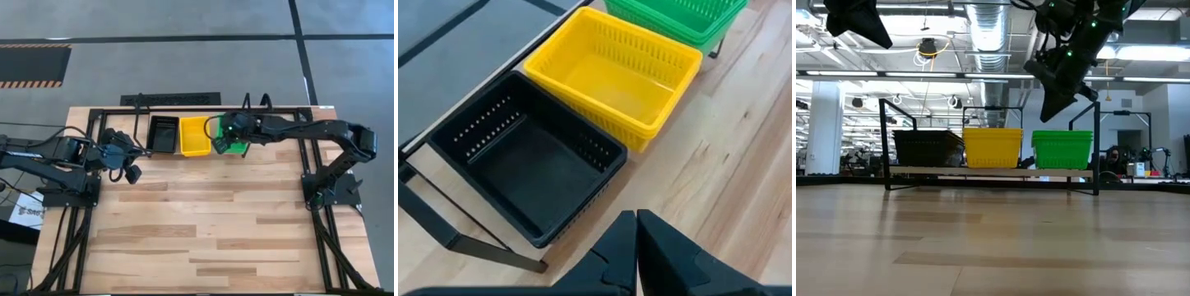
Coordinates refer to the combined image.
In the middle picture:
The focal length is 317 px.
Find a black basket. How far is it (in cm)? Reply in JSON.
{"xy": [529, 161], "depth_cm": 34.8}
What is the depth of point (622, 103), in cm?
37.5
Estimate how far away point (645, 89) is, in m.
0.379
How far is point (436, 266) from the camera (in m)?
0.344
